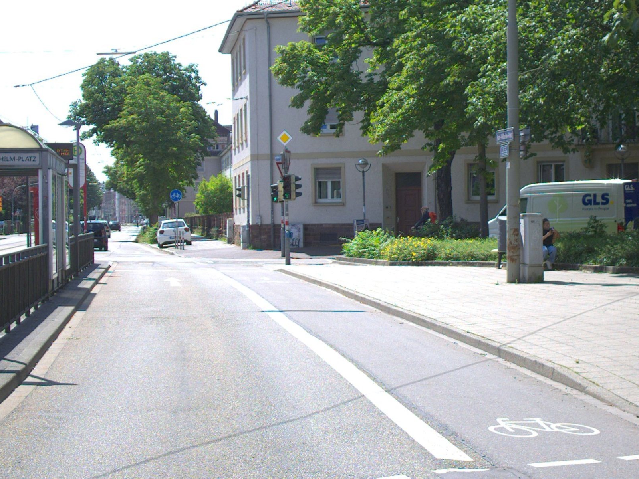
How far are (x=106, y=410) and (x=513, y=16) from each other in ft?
75.6

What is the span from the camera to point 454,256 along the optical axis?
1383 inches

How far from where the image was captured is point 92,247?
32733 millimetres

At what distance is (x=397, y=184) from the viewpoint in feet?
192

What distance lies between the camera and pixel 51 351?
1454cm

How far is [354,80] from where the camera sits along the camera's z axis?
50638mm

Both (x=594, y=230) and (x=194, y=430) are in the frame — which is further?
(x=594, y=230)

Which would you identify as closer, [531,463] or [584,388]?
[531,463]

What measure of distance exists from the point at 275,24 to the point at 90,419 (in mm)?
50247

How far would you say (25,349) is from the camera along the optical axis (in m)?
14.6

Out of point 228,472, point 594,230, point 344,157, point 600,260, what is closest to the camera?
point 228,472

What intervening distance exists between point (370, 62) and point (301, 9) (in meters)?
3.74

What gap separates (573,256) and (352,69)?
21.9 m

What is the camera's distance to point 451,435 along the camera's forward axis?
32.9 feet

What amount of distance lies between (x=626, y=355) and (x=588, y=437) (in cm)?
435

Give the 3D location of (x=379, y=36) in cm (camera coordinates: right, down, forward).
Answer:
(230, -770, 5216)

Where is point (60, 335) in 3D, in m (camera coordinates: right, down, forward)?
(-3.10, 1.14, 16.39)

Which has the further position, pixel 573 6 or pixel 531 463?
pixel 573 6

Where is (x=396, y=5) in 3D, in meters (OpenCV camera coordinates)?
(2.86, -8.63, 50.66)

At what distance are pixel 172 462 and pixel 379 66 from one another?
50659mm

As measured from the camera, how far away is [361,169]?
58761 mm

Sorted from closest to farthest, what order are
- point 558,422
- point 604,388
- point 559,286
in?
point 558,422 < point 604,388 < point 559,286

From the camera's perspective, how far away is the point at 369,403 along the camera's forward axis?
11.5m
